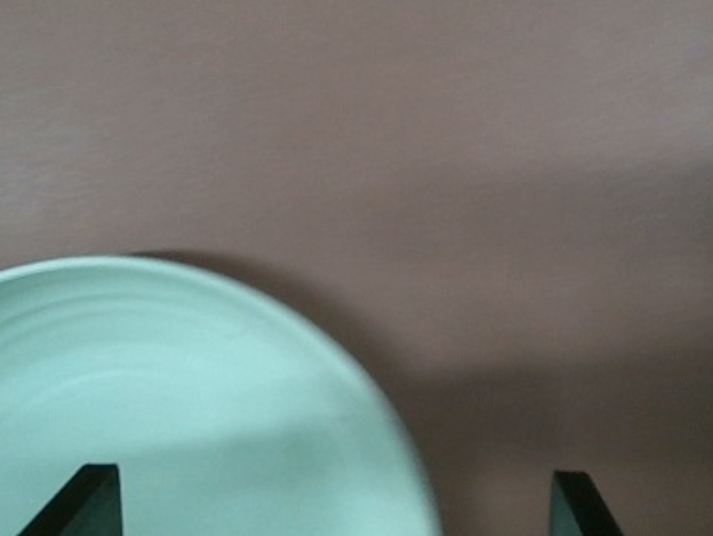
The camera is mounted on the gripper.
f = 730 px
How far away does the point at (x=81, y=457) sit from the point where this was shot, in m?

0.242 meters

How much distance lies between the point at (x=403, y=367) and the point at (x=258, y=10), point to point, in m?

0.124 meters

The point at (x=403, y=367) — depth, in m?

0.241 meters

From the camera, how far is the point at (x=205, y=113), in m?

0.233 meters

